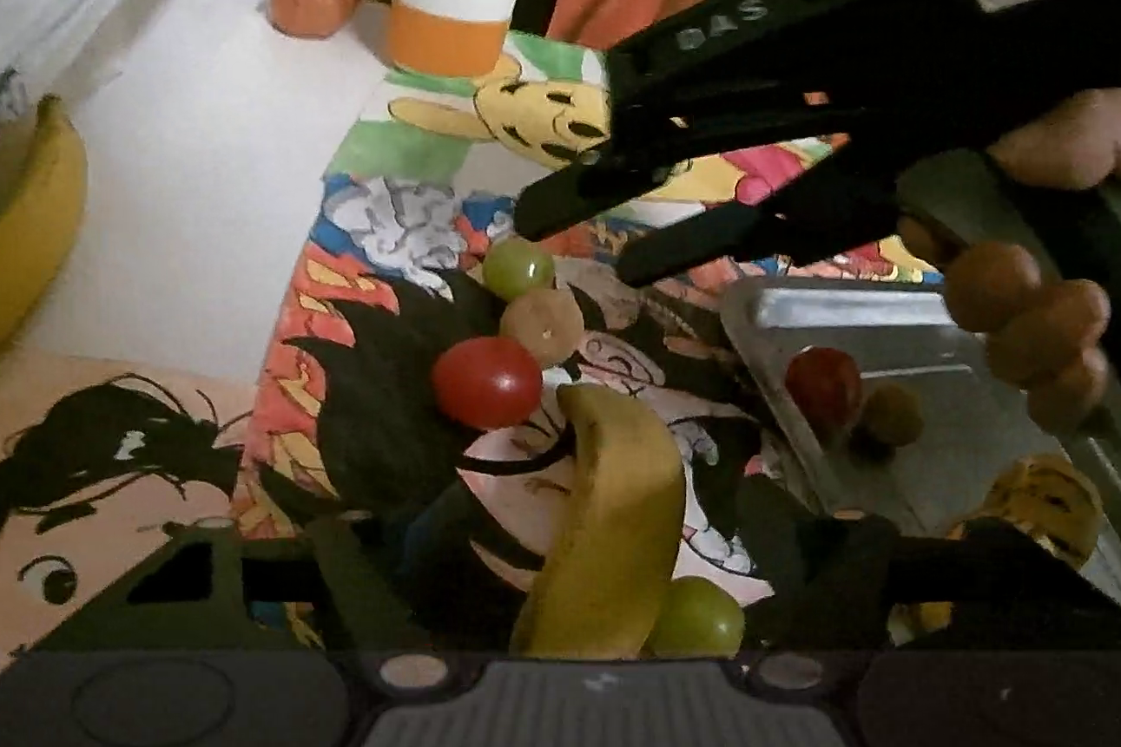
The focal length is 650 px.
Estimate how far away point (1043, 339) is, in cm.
12.2
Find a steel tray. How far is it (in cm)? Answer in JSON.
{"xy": [926, 335], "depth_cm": 31.5}
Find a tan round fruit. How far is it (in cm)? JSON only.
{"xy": [541, 323], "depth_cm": 20.3}
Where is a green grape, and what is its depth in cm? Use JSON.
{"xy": [518, 268], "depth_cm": 22.6}
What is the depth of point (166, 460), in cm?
14.0
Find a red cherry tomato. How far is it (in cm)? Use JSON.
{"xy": [486, 383], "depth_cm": 17.6}
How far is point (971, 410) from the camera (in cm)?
27.6
